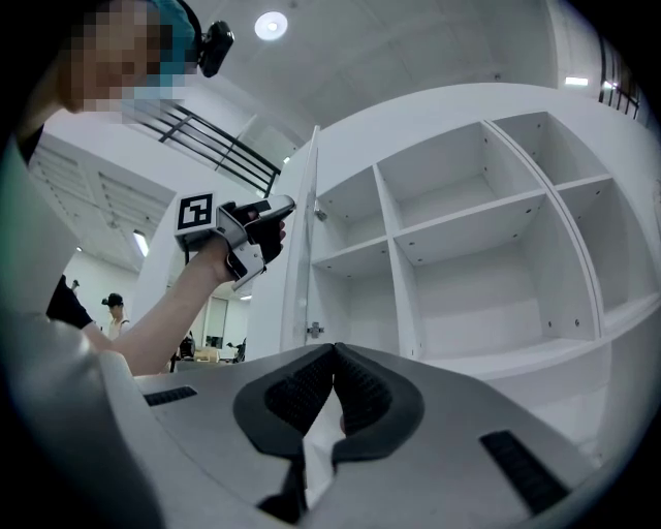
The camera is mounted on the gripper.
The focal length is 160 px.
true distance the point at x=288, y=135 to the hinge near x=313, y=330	165.1 in
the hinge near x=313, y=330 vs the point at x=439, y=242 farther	The hinge near x=313, y=330
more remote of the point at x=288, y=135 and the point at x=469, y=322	The point at x=288, y=135
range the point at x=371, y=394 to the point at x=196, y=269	10.1 in
